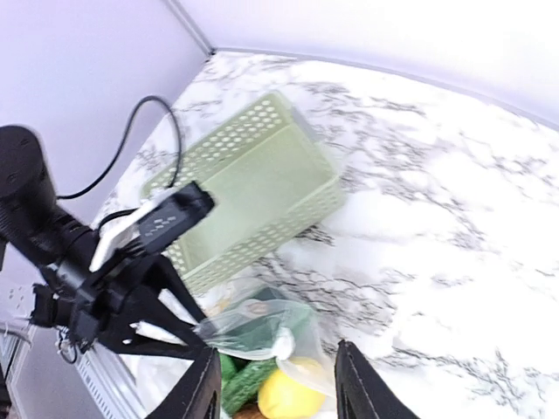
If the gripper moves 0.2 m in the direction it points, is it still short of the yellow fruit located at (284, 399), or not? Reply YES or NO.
NO
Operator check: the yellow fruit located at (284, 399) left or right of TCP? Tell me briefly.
Right.
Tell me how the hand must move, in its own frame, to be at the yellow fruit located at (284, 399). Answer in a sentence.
It's 0.010 m to the right, 0.175 m down and 0.075 m forward.
